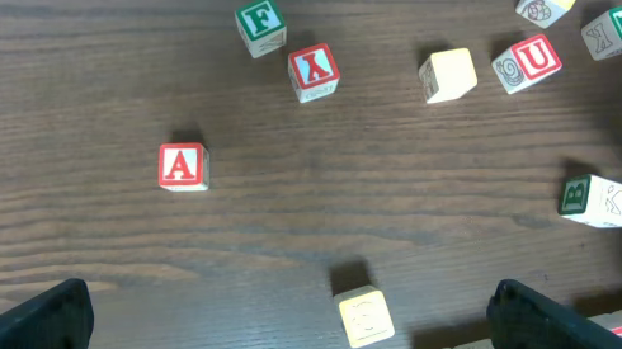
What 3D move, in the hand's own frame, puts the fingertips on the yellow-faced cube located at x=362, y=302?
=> 5.0 cm right / 13.4 cm down / 13.2 cm forward.
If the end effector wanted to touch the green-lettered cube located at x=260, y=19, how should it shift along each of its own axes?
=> 2.0 cm left / 2.9 cm up / 25.5 cm forward.
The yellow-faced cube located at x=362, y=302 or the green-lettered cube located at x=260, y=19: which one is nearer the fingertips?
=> The yellow-faced cube.
